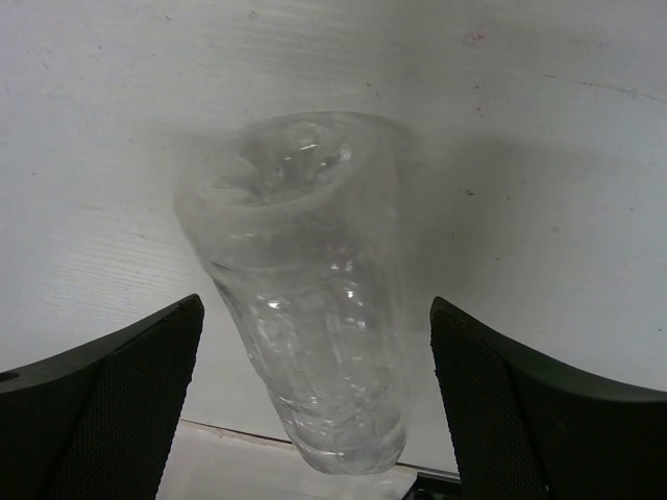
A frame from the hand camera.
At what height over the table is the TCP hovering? 3.6 cm
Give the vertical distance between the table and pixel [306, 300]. 2.9 cm
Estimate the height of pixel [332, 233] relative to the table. 2.0 cm
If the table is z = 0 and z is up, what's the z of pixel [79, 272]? 0.0 cm
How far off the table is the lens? 13.2 cm
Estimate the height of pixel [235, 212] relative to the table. 2.0 cm
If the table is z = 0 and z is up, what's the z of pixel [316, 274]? 2.6 cm
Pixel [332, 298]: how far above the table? 2.6 cm
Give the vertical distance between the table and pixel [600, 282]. 0.0 cm
